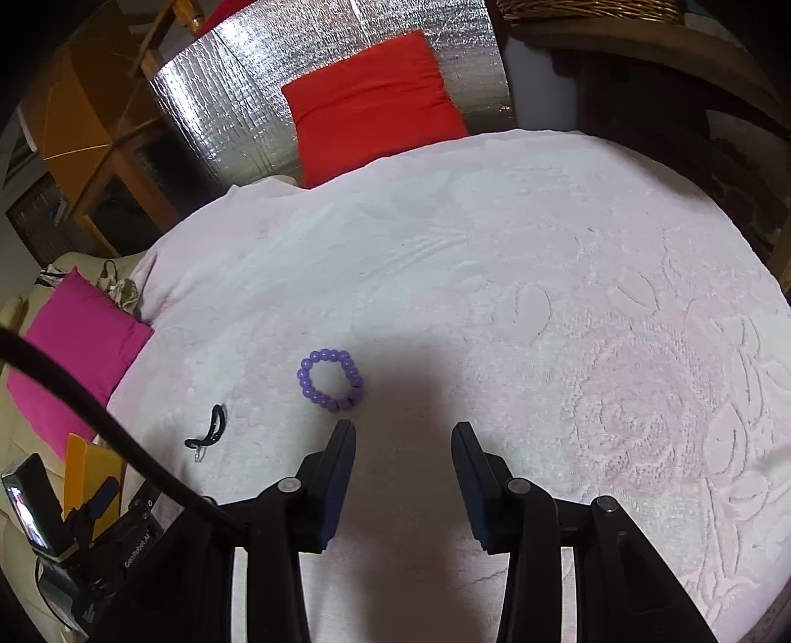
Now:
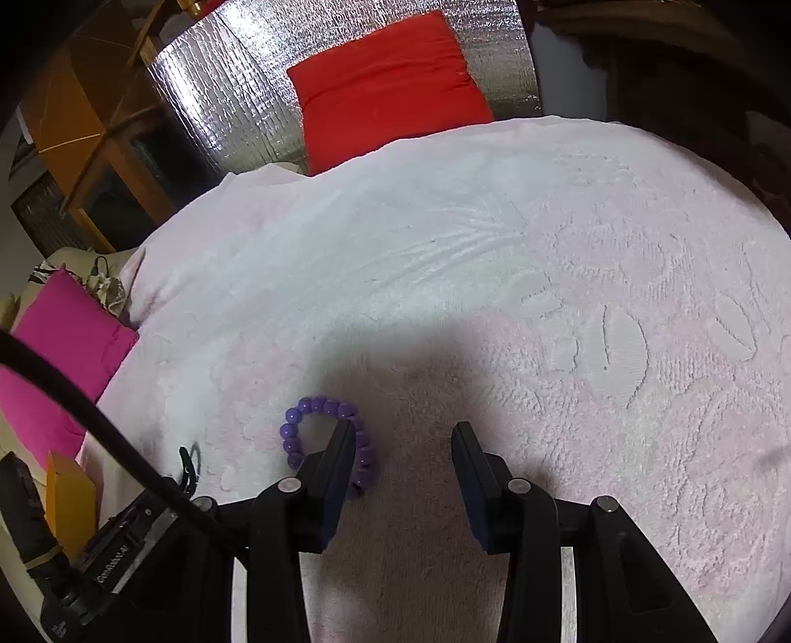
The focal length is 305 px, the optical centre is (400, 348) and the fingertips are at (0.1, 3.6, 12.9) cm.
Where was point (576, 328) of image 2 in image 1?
[495, 298]
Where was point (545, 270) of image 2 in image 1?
[479, 261]
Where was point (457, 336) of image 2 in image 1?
[415, 306]
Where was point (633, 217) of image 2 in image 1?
[559, 217]
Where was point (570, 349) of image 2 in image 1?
[489, 311]
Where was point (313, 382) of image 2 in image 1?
[319, 342]
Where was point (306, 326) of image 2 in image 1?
[313, 306]
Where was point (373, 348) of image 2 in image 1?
[361, 318]
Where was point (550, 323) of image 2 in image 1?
[477, 295]
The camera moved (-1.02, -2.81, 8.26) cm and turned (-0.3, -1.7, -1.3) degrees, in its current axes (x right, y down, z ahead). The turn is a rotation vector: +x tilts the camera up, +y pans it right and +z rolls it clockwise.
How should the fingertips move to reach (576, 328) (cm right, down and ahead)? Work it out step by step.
Match in image 1: (495, 298)
Lens distortion: too large to triangulate
Depth ≈ 13.9 cm
Right of the camera ≈ 9.1 cm
Down from the camera ≈ -1.0 cm
Offset = (right, down, depth) − fingertips = (9.1, -1.0, 13.9) − (0.1, 3.6, 12.9) = (9.0, -4.6, 1.0) cm
Between the fingers? no
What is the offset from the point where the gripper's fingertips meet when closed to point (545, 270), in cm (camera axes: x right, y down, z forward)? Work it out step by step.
Match in image 1: (479, 261)
Lens distortion: too large to triangulate
Depth ≈ 16.5 cm
Right of the camera ≈ 8.8 cm
Down from the camera ≈ -4.7 cm
Offset = (right, down, depth) − fingertips = (8.8, -4.7, 16.5) − (0.1, 3.6, 12.9) = (8.7, -8.3, 3.6) cm
Between the fingers? no
